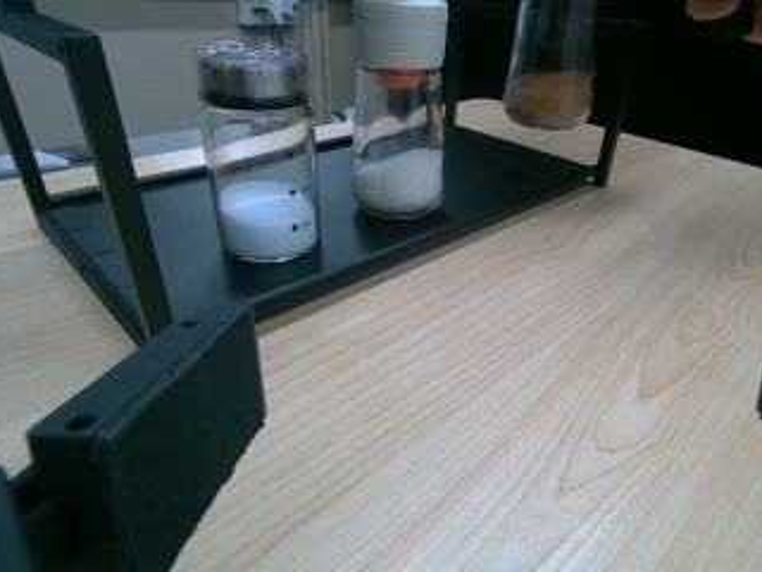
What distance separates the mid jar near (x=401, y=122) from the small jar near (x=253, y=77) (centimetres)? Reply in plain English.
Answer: I'd say 11.7 cm.
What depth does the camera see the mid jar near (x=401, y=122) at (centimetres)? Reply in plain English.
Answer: Maybe 35.9 cm.
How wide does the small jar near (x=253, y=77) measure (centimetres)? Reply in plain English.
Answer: 5.9 cm or so.
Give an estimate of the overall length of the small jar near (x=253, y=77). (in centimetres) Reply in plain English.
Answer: Estimated 12.0 cm.
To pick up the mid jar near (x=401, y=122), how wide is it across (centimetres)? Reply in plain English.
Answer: About 6.4 cm.
